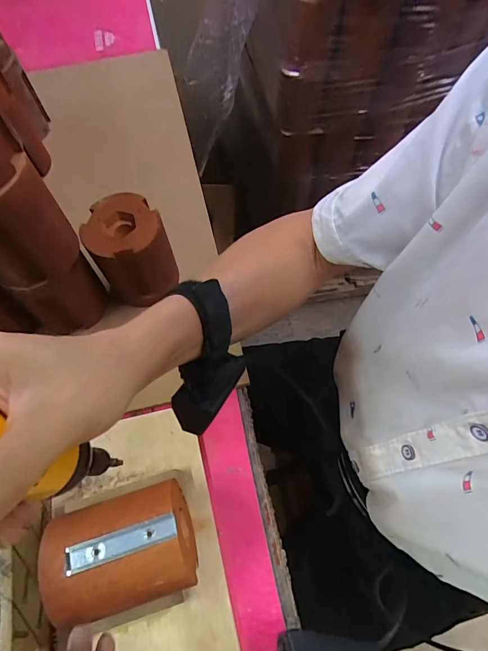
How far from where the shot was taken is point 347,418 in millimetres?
383

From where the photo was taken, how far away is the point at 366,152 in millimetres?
746

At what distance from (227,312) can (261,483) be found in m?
0.199

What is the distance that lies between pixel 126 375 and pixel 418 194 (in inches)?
8.89

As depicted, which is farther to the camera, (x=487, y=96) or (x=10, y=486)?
(x=487, y=96)

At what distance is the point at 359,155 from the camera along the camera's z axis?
75.5cm

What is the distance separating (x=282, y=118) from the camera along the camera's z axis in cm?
67.5

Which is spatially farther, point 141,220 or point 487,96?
point 141,220

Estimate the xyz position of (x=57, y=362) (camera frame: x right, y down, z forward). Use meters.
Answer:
(-0.083, 0.016, 0.173)

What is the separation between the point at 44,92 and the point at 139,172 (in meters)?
0.225

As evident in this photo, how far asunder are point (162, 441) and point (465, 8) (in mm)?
701

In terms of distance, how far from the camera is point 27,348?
0.170 meters

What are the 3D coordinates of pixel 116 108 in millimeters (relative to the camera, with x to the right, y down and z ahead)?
(-202, -344, 617)

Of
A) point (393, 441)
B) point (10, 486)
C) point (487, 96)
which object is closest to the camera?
point (10, 486)

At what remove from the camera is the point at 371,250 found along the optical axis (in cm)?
30.1

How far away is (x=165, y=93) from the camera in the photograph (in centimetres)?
54.3

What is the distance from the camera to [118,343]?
209 millimetres

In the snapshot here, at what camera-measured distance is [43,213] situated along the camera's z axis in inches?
11.82

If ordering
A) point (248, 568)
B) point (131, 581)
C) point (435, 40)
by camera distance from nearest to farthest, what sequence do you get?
point (131, 581) → point (248, 568) → point (435, 40)

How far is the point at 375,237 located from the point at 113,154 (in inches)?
24.26

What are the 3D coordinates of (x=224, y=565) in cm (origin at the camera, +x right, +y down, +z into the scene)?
(-1.8, 21.3, 34.4)

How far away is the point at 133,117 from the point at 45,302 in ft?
1.327

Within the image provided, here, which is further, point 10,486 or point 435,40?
point 435,40
